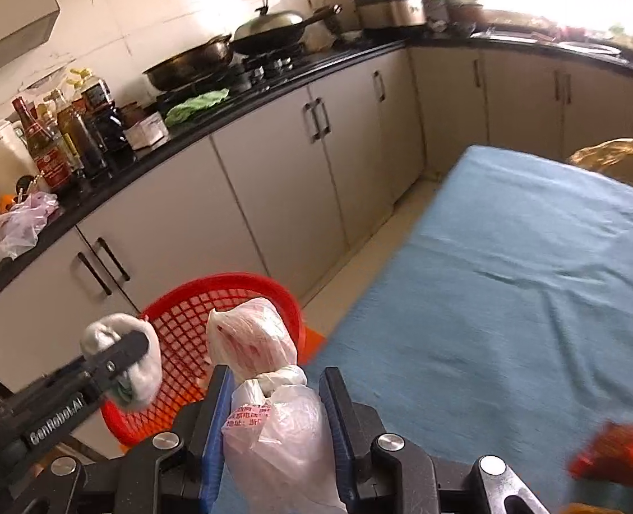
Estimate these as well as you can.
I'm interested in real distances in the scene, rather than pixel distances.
[request] Determine the distance from the spot at pixel <106, 242> to the spot at pixel <365, 418>.
[reply] 0.744 meters.
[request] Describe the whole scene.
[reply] A black gripper holds a white plastic bag near a red mesh basket in a kitchen. Pale cabinets with dark handles run beneath a black countertop that holds bottles, pans and a stove. A surface draped in blue fabric fills the right side.
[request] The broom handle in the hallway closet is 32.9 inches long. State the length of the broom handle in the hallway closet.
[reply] The broom handle is 32.9 inches long.
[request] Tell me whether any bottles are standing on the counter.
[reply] Yes, on the left.
